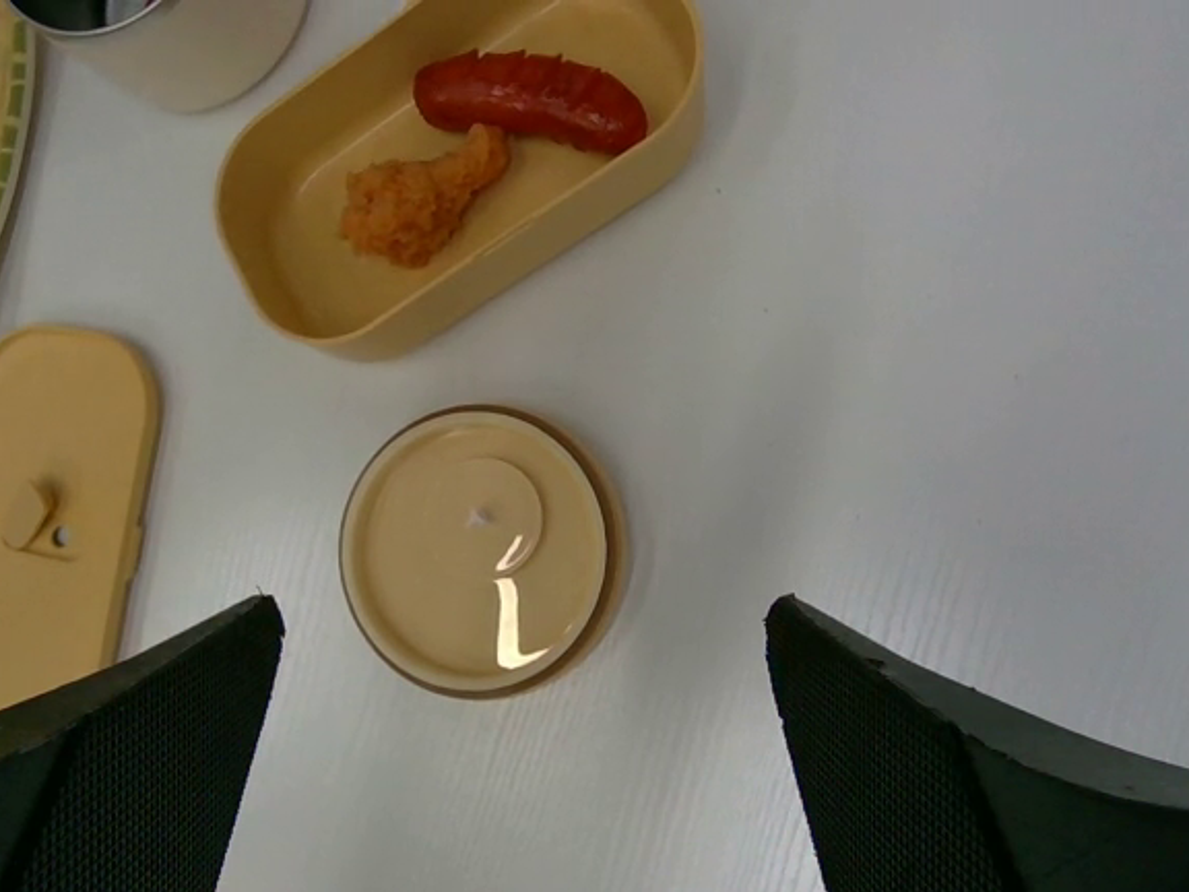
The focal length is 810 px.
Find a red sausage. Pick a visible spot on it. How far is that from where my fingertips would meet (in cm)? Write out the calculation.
Where the fingertips would meet: at (518, 612), depth ≈ 14.9 cm
Red sausage: at (576, 104), depth ≈ 29.1 cm
Forward = object depth − fingertip depth = 29.1 − 14.9 = 14.2 cm
Right of the fingertips ≈ 1.8 cm
Down from the fingertips ≈ -16.4 cm
Distance = √(forward² + right² + down²) = √(14.2² + 1.8² + (-16.4)²) = 21.8 cm
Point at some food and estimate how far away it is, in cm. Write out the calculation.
Location: (403, 211)
Edge pixels: (344, 236), (498, 176)
Size in pixels = √((498 − 344)² + (236 − 176)²) = 165 px
True size ≈ 6.3 cm
Depth = focal length × true size / size in pixels = 810 × 6.3 / 165 = 30.9 cm
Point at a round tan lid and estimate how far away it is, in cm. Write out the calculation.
Location: (481, 527)
Edge pixels: (401, 432), (558, 668)
Size in pixels = √((558 − 401)² + (668 − 432)²) = 283 px
True size ≈ 10.8 cm
Depth = focal length × true size / size in pixels = 810 × 10.8 / 283 = 30.9 cm
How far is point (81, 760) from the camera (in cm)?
8.5
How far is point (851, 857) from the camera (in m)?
0.112
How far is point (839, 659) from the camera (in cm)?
11.7
